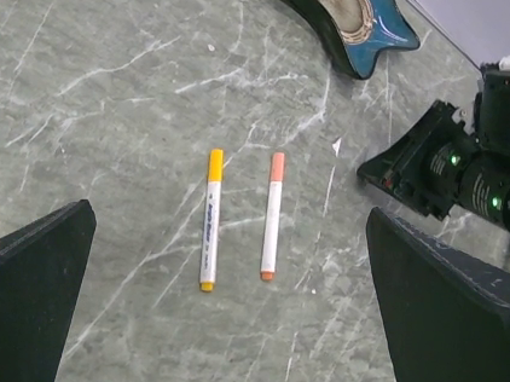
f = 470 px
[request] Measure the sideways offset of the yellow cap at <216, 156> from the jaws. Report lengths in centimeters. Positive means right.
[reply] -2.5
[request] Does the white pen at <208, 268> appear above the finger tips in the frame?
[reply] no
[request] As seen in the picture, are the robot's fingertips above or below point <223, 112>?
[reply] below
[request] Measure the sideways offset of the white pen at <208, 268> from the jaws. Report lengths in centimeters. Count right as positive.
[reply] -2.9
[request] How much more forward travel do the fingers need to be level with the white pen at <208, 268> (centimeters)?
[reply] 9.9
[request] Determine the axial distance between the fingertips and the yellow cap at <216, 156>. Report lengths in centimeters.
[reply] 19.3
